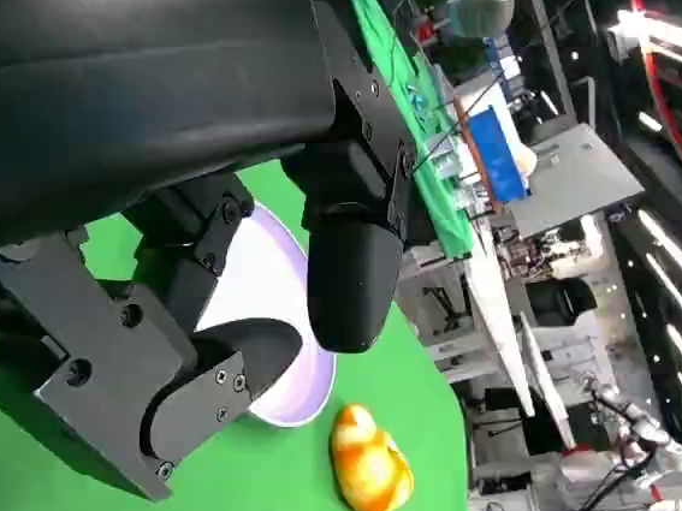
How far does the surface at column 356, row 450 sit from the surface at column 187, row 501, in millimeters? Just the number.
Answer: 186
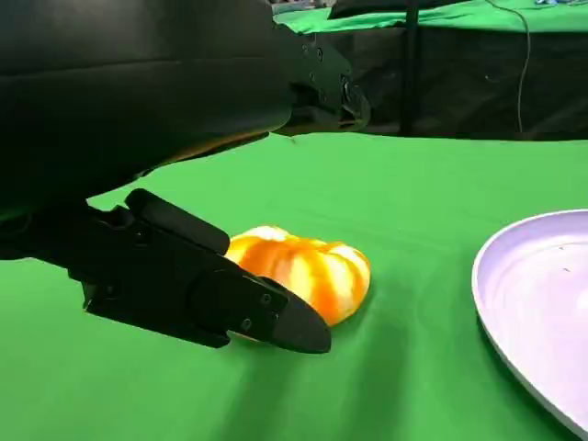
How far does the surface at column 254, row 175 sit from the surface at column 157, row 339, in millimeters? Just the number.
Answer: 250
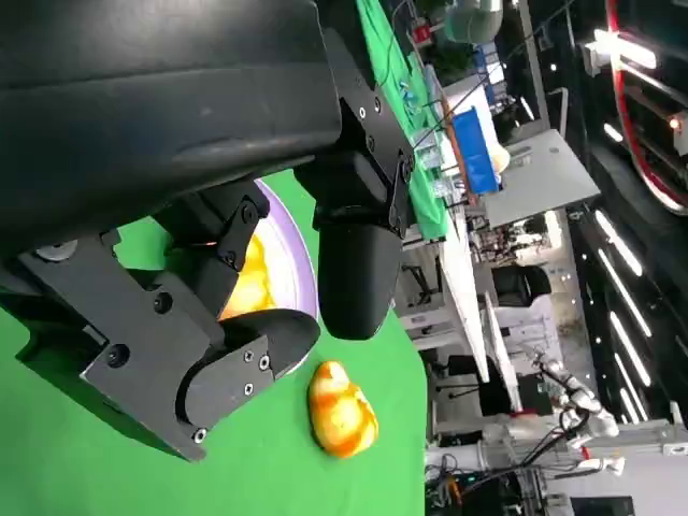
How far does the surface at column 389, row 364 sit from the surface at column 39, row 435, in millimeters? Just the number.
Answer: 545
